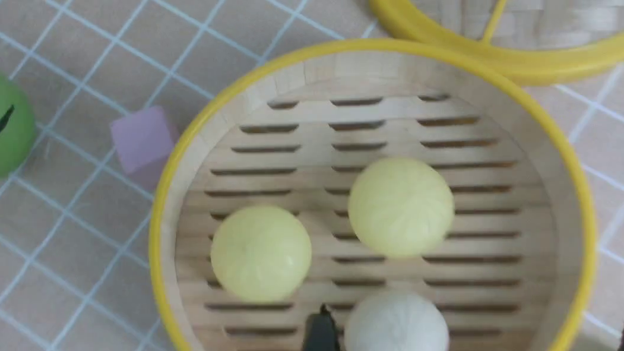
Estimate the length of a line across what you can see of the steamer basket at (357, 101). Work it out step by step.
Actual size ≈ 22.2 cm
Opposite edges: (150, 236), (594, 231)
Size in pixels = √((594 - 150)² + (236 - 231)²) = 444 px
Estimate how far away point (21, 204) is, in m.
0.39
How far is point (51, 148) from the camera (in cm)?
39.7
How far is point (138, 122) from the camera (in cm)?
34.3
